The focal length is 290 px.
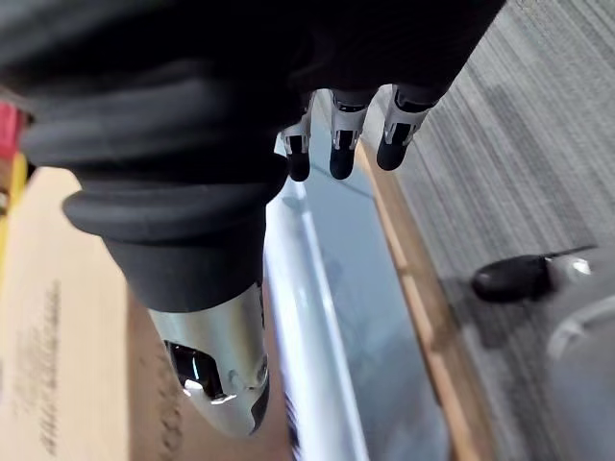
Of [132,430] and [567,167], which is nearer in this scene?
[132,430]

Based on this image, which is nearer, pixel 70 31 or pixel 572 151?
pixel 70 31

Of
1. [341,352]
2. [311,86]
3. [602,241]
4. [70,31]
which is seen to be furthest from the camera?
[602,241]

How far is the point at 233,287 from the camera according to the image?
0.062 metres

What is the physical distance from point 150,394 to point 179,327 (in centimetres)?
12.2

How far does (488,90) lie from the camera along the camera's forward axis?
577mm

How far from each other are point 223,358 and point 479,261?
1.928ft

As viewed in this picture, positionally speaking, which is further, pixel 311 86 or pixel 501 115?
pixel 501 115

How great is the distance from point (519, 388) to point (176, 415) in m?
0.557

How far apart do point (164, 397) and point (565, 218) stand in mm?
628

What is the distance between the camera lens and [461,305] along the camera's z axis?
1.785 ft

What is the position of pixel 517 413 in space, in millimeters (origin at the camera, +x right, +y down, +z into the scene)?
(356, 285, 479)

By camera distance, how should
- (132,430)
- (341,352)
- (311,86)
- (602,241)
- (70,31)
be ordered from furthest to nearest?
(602,241), (341,352), (132,430), (311,86), (70,31)

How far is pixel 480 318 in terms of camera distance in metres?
0.525

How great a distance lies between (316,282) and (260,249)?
0.136m

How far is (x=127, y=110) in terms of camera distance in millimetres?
42

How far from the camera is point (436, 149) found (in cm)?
61.0

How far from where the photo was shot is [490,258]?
533mm

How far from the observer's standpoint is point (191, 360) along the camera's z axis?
0.066 metres

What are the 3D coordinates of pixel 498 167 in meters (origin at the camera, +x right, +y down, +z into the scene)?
(0.370, -0.138, 0.551)

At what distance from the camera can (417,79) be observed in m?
0.072

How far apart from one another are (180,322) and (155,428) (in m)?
0.129

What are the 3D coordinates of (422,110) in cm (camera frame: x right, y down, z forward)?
(5.0, -5.4, 12.2)
